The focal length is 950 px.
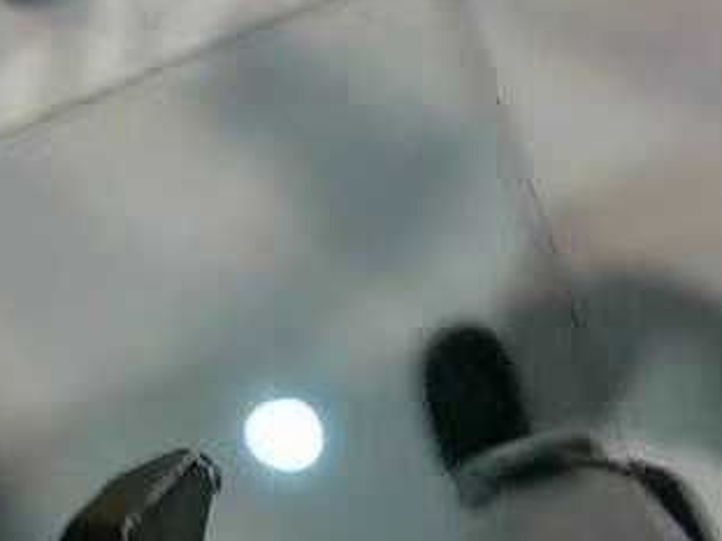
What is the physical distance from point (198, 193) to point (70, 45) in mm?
128

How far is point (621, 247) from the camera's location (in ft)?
2.14

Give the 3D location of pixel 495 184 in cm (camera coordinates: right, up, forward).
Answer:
(9.4, 5.9, 66.1)

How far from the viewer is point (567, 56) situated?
25.59 inches

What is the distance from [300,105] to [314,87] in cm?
1.6

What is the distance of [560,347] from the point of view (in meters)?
0.66

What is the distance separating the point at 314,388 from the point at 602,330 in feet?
0.68

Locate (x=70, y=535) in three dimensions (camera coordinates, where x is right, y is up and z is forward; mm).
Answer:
(-26, -24, 87)

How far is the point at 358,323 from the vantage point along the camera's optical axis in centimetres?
67.3

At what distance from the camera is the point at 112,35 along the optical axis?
2.191ft

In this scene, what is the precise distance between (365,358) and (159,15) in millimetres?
270

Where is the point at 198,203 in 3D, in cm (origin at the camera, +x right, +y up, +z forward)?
(-11.1, 4.5, 67.5)

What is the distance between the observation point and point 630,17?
2.124ft

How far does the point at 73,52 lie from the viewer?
0.67 m

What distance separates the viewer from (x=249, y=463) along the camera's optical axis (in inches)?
26.89

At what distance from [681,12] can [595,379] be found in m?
0.26

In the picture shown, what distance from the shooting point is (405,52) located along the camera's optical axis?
0.66 m

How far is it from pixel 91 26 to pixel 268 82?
4.82 inches
